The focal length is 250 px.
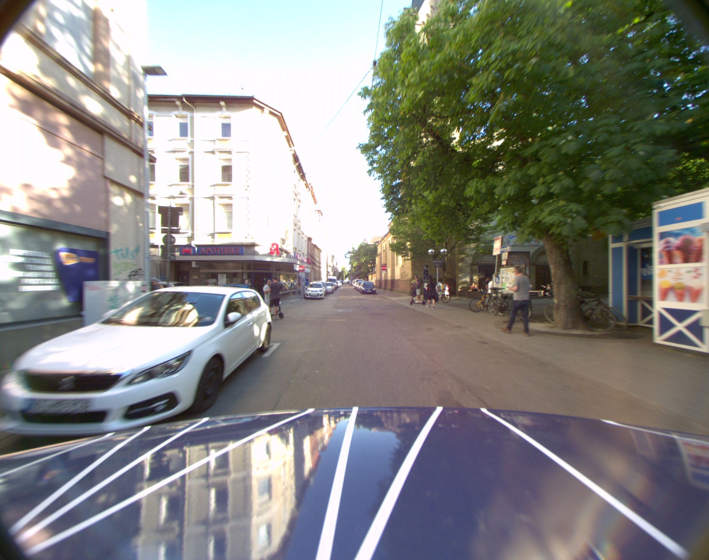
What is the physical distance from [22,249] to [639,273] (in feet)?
47.1

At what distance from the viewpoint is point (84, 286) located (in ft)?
17.9

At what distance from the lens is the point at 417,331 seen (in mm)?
8179

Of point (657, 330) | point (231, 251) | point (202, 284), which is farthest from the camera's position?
point (202, 284)

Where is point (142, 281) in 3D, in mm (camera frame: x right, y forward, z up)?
(-5508, 6435, 43)

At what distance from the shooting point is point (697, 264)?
460cm

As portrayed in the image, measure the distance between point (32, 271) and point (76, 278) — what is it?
29.9 inches

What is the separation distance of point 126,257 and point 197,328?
4.88 metres

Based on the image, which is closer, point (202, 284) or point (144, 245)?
point (144, 245)

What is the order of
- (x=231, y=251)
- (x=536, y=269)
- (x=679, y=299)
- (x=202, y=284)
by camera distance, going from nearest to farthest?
(x=679, y=299) → (x=231, y=251) → (x=202, y=284) → (x=536, y=269)

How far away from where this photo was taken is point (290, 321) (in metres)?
10.5

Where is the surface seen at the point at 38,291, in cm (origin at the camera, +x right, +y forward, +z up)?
(-591, 464, -16)

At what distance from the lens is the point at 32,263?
4.53 metres

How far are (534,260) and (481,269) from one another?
4876 mm

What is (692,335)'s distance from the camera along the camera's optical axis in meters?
4.66

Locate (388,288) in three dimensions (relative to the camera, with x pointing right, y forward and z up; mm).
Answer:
(5114, 39212, -829)

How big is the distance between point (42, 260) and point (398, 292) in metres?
26.5

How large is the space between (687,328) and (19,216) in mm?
12256

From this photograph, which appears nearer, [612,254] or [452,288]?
[612,254]

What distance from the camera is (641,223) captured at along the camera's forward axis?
605 centimetres

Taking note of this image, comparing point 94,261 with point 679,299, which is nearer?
point 679,299

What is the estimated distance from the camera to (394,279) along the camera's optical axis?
34.5m

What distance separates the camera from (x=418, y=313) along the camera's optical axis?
12.7 metres
